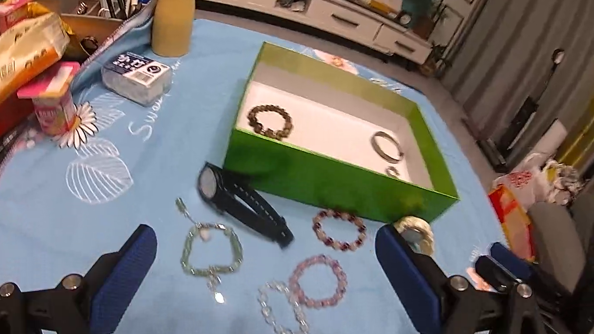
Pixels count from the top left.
How long is the black watch located at column 222, row 188 in reality?
=> 96 millimeters
distance from camera to the green box located at column 282, row 169?
=> 252 millimeters
How far does the black watch located at column 222, row 188 lie from the point of view of this shot?
=> 236 millimeters
